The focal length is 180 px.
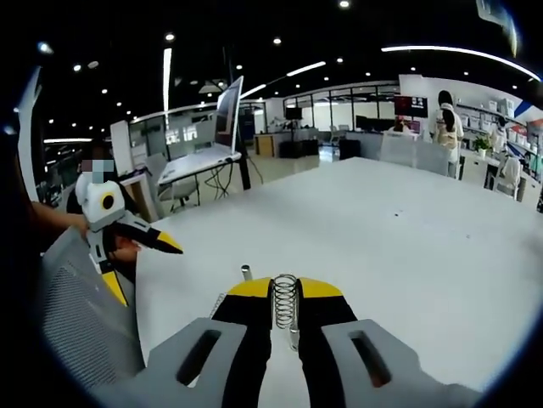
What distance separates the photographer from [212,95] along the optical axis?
15.507ft

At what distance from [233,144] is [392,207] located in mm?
496

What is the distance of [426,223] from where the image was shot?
1.119 ft

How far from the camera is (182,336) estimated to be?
45 millimetres

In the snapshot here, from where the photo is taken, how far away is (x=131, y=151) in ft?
12.262

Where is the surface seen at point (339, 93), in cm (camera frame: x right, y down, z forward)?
(190.6, -334.5, 469.8)

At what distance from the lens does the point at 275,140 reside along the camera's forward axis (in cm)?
506.1

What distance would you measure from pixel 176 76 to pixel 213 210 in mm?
4507

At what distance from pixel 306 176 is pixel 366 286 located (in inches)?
24.19

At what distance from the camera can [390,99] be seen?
3.827m

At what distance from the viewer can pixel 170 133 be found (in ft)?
14.526

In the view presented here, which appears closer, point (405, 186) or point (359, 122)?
point (405, 186)

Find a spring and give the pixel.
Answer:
(285, 304)

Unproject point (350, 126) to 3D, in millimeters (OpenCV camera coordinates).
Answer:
(2191, -2246, 4859)

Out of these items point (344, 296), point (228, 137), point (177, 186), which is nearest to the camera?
point (344, 296)

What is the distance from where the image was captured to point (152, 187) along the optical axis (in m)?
1.712

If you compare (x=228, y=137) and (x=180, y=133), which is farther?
(x=180, y=133)

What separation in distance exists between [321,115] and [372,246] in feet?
18.795
